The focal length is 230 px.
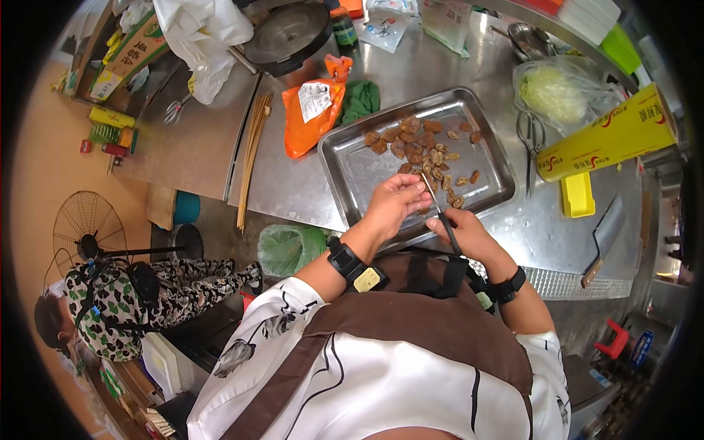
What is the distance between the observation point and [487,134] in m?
0.43

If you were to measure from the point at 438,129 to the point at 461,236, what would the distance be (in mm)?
270

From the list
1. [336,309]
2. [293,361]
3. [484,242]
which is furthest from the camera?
[484,242]

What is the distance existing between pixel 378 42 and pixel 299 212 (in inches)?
20.64

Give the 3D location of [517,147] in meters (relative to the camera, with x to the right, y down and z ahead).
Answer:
(0.408, -0.163, 0.437)

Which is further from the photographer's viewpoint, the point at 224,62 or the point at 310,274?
the point at 224,62

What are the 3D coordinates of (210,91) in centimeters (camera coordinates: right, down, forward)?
(-49.7, -41.9, 57.8)

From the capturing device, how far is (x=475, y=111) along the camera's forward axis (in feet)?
1.41

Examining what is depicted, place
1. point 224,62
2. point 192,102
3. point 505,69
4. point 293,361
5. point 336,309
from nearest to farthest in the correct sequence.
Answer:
1. point 293,361
2. point 336,309
3. point 505,69
4. point 224,62
5. point 192,102

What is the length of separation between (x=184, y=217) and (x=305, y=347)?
6.374 feet

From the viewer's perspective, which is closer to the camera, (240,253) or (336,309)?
(336,309)

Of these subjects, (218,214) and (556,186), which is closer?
(556,186)

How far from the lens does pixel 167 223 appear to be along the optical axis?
1.18 m

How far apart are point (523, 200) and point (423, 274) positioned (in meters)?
0.34

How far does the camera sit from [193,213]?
59.71 inches

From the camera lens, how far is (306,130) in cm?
48.2

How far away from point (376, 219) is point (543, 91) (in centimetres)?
49.5

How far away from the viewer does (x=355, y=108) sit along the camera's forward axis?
47.9 cm

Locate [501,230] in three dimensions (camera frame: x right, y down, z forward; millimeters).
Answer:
(340, 41, 440)

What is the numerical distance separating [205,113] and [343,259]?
0.76m

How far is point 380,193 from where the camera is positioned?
35.6cm

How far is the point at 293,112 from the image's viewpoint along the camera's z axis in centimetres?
49.4

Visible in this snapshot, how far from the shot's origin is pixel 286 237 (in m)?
1.29
